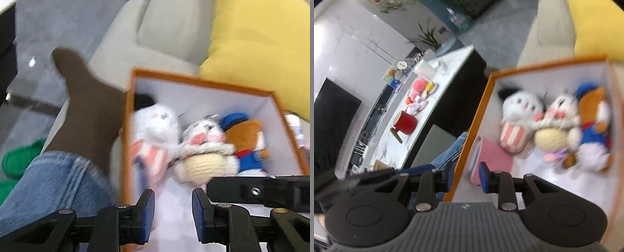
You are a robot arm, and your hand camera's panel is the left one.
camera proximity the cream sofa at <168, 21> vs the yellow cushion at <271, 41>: The yellow cushion
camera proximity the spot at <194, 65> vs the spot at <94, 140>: The spot at <94, 140>
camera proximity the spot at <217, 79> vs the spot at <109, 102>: The spot at <109, 102>
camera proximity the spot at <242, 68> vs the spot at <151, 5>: The spot at <242, 68>
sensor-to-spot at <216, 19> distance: 21.1 inches
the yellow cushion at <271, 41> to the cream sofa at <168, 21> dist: 10.0 inches
